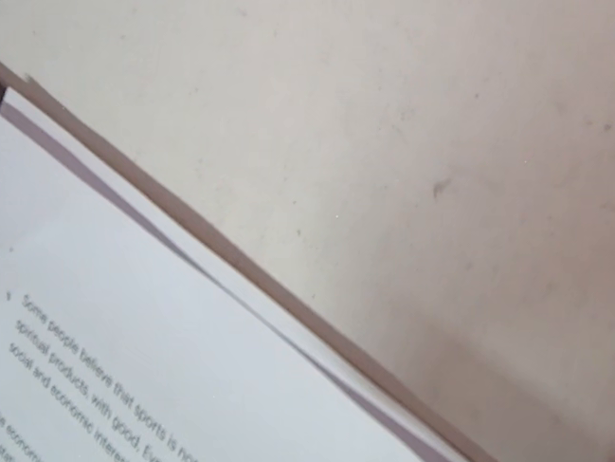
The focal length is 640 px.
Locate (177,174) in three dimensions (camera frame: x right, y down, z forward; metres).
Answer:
(-0.028, -0.013, 0.147)

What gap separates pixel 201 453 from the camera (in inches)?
5.79

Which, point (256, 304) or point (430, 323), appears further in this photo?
point (256, 304)

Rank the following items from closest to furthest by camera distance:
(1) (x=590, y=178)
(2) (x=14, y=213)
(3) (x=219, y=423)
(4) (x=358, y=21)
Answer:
(1) (x=590, y=178), (4) (x=358, y=21), (3) (x=219, y=423), (2) (x=14, y=213)

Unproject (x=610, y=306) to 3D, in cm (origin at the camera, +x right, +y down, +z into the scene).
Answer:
(4.7, 1.1, 9.4)

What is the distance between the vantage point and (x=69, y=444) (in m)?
0.17

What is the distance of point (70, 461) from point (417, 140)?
120 mm

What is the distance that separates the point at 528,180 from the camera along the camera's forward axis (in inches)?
3.93

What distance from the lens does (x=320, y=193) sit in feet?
0.41

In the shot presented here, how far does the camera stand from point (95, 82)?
0.532 feet

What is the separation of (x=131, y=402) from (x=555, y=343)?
0.10 metres

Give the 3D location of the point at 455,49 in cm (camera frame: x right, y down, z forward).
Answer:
(2.6, -3.0, 10.5)

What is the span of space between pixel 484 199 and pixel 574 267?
1.8 centimetres

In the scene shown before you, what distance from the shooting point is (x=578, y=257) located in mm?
96

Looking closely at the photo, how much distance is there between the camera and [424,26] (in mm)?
108

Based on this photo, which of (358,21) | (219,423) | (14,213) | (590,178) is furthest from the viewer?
(14,213)

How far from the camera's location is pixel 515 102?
3.93 inches

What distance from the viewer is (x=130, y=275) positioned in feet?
0.52

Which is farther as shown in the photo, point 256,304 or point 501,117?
point 256,304

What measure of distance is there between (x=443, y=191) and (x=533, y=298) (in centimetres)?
2.3

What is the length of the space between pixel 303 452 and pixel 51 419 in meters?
0.08

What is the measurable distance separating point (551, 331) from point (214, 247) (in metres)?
0.07

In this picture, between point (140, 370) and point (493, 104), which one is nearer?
point (493, 104)
